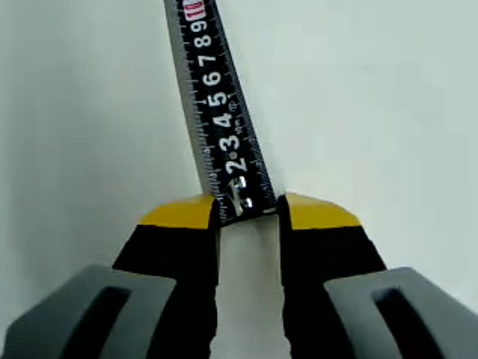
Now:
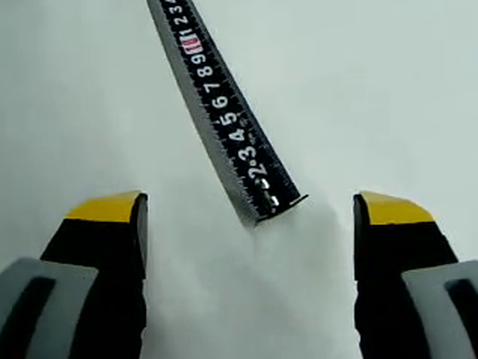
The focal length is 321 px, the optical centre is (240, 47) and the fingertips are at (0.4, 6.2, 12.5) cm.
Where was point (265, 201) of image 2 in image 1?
[234, 203]
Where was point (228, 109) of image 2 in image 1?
[219, 88]
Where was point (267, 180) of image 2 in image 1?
[245, 178]
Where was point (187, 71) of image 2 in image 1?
[182, 40]
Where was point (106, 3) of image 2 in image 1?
out of view
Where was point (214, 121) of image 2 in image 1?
[200, 100]
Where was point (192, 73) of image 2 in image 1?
[187, 42]
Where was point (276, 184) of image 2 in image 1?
[253, 185]
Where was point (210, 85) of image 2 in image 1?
[205, 57]
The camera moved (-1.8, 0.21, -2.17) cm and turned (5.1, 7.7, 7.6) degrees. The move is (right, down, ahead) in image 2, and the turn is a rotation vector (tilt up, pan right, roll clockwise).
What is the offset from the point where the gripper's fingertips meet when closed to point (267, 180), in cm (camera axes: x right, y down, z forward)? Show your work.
In image 1: (245, 178)
Lens distortion: small
Corrected for the turn = (245, 178) rotated by (-5.1, -7.7, -7.6) degrees = (221, 214)
Disparity in x = 221 − 267 = -46 px
Pixels from centre = 221 − 240 = -19 px
Depth = (focal length × move right − pixels from centre × move ahead) ÷ disparity = (321 × (-1.8) − (-19) × (-2.17)) ÷ (-46) = (-577.8 − 41.23) ÷ (-46) = -619.03 ÷ (-46) = 13.5 cm
Right of the camera ≈ 1.2 cm
Down from the camera ≈ 6.0 cm
From the fingertips = (right, down, depth) − fingertips = (1.2, 6.0, 13.5) − (0.4, 6.2, 12.5) = (0.8, -0.2, 1.0) cm
Would closing now pinch that exact spot? maybe
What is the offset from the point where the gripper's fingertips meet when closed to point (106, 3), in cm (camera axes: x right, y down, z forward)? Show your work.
In image 1: out of view, so can't triangulate
Depth by eye ≈ 21.9 cm
Right of the camera ≈ -9.8 cm
Down from the camera ≈ -3.2 cm
From the fingertips = (right, down, depth) − fingertips = (-9.8, -3.2, 21.9) − (0.4, 6.2, 12.5) = (-10.2, -9.4, 9.4) cm
Would closing now pinch that exact spot? no
